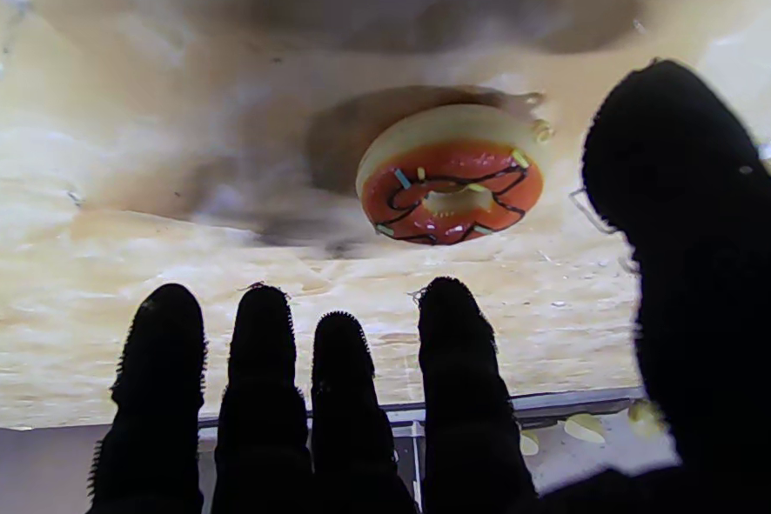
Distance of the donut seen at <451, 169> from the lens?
approximately 0.111 m

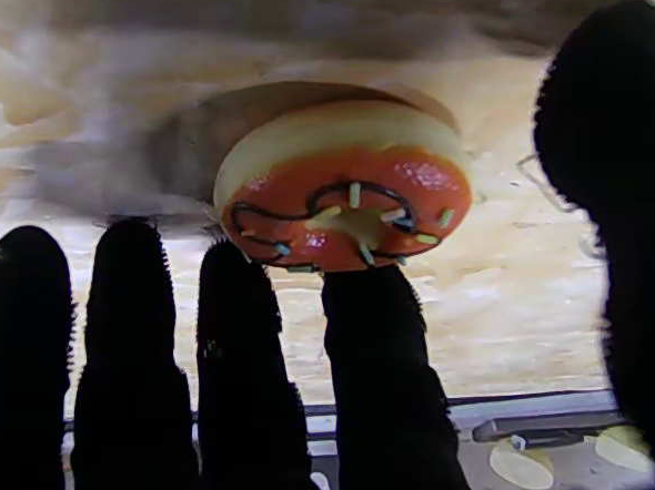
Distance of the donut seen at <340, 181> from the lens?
approximately 0.106 m

